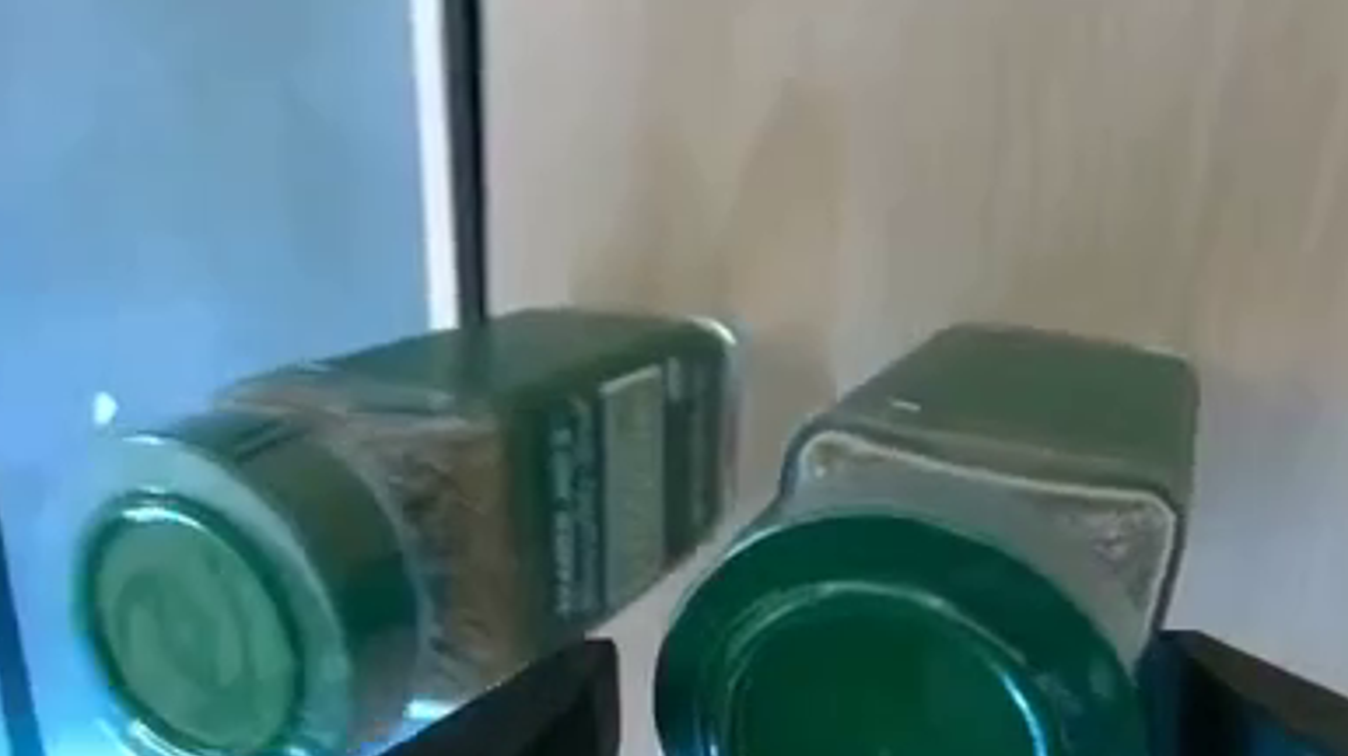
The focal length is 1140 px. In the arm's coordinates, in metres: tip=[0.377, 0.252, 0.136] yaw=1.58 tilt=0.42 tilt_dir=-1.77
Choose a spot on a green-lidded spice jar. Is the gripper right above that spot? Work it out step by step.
Green-lidded spice jar: pixel (922, 705)
Spot straight below the gripper: (893, 683)
Error right in the image ≈ 0.007 m
Error up in the image ≈ 0.005 m
Image right, in the arm's axes = (cos(yaw), sin(yaw)) = (cos(1.58), sin(1.58)) = (-0.009, 1.000)
Image up, in the arm's axes = (-sin(yaw), cos(yaw)) = (-1.000, -0.009)
Move = error right × image right + error up × image up = 0.007 × (-0.009, 1.000) + 0.005 × (-1.000, -0.009) = (-0.005, 0.007) m
New position = tip + move = (0.377, 0.252) + (-0.005, 0.007) = (0.372, 0.259) m
Length of the move = √((-0.005)² + 0.007²) = 0.009 m
Lined up (within 0.02 m)? 0.009 < 0.02, so yes
